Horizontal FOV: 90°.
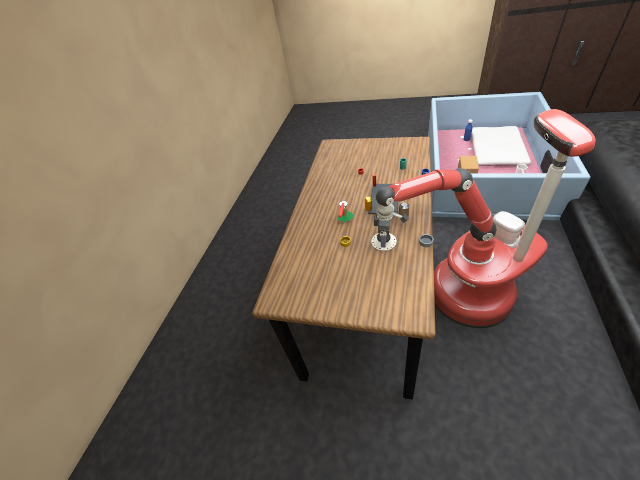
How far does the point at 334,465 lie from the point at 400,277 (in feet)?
3.268

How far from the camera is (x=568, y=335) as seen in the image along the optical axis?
178.8cm

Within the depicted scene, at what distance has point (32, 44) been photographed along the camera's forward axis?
1409 mm

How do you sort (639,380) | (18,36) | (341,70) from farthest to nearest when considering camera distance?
(341,70) > (639,380) > (18,36)

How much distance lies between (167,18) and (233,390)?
2.456m

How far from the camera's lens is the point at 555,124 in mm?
1136

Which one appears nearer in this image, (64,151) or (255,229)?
(64,151)

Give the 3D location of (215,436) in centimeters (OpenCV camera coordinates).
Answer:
(-55.6, 104.6, 170.0)

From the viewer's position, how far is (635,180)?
184.0 cm

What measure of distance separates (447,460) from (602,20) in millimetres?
3678

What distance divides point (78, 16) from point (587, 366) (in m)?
3.149

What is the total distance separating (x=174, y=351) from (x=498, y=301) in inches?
79.56

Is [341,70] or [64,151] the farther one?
[341,70]

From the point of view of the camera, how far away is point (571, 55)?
2.976 metres

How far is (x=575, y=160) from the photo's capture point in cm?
221.0

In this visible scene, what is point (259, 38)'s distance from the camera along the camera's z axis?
346.5 centimetres

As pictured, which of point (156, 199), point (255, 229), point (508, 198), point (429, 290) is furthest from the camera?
point (255, 229)

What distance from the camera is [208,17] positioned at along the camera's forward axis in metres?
2.595

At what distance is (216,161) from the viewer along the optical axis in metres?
2.806

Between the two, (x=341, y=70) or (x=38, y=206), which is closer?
(x=38, y=206)

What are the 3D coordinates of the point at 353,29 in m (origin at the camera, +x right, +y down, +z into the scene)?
(0.394, -2.477, 3.759)

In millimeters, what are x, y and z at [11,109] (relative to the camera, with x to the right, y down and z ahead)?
(-1301, -550, 1347)

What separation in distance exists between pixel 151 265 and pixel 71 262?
0.538 meters
